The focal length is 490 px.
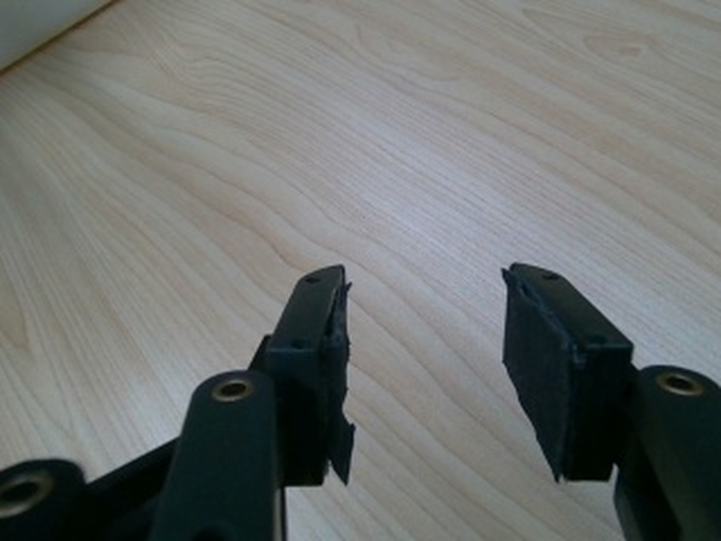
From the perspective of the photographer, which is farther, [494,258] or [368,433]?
[494,258]

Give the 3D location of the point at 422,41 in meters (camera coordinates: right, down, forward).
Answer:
(0.034, -0.125, 0.265)

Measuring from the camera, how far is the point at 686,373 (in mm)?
67

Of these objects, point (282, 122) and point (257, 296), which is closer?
point (257, 296)

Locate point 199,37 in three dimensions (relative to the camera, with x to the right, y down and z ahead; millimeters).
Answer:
(-100, -145, 308)

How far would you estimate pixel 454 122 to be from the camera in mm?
233

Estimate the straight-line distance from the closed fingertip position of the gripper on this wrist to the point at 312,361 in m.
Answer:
0.04

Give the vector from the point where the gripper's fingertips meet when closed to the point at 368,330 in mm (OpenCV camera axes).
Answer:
(-12, 17, 79)

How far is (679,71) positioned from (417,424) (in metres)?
0.20

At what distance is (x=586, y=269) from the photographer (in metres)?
0.18

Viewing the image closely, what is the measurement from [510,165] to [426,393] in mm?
108

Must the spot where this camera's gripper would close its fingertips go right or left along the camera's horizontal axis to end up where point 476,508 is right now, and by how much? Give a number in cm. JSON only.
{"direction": "right", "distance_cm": 2.2}

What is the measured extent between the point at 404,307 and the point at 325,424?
119mm

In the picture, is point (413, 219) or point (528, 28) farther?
point (528, 28)

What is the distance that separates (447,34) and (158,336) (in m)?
0.21

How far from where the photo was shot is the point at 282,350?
0.07 meters

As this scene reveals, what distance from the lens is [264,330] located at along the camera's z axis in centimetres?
20.0

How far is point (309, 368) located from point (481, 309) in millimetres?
124

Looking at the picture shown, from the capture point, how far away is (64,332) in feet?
0.73

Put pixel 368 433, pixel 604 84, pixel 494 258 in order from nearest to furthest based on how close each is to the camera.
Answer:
1. pixel 368 433
2. pixel 494 258
3. pixel 604 84

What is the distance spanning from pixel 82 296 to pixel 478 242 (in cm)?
17.9

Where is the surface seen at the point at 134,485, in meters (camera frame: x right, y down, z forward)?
(-0.029, 0.028, 0.064)

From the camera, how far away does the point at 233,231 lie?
22.8cm

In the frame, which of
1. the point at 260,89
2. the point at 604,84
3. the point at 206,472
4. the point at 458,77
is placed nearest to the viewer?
the point at 206,472

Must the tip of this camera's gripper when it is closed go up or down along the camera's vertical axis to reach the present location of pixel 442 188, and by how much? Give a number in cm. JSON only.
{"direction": "up", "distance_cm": 4.3}

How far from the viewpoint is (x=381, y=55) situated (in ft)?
0.87

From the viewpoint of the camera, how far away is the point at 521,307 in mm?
92
